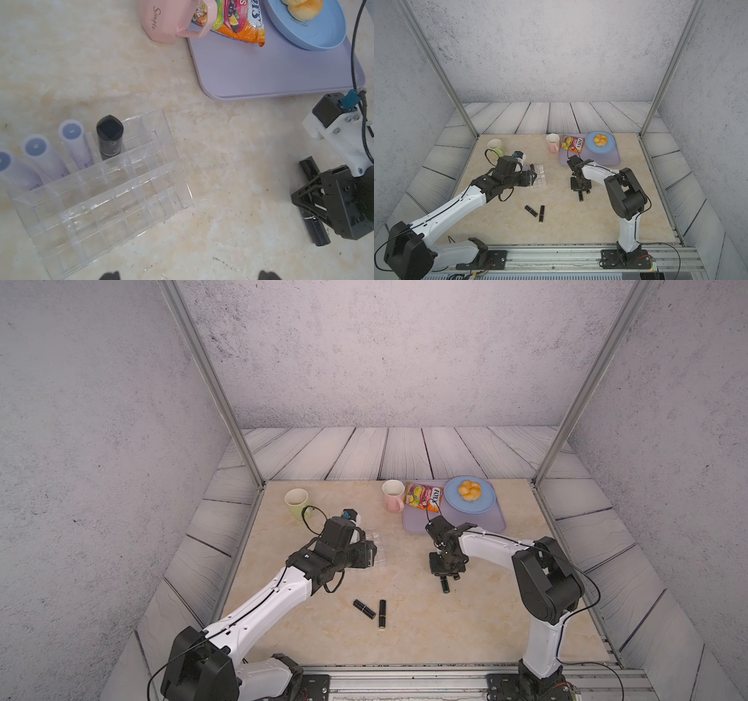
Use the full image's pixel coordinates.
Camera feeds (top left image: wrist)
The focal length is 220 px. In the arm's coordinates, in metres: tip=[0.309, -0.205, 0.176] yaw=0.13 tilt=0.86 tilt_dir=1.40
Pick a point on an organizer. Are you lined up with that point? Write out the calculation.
Organizer: at (80, 238)
Where the gripper would land if it went straight down: (136, 254)
Error right in the image ≈ -0.057 m
Error up in the image ≈ 0.017 m
Image right, in the arm's axes = (cos(yaw), sin(yaw)) = (cos(0.13), sin(0.13)) = (0.992, 0.130)
Image up, in the arm's axes = (-sin(yaw), cos(yaw)) = (-0.130, 0.992)
Move = error right · image right + error up · image up = -0.057 · (0.992, 0.130) + 0.017 · (-0.130, 0.992) = (-0.059, 0.009) m
New position = tip + move = (0.309, -0.205) + (-0.059, 0.009) = (0.250, -0.196) m
Length of the move = √((-0.059)² + 0.009²) = 0.060 m
Lined up (within 0.02 m)? 0.060 ≥ 0.02, so no
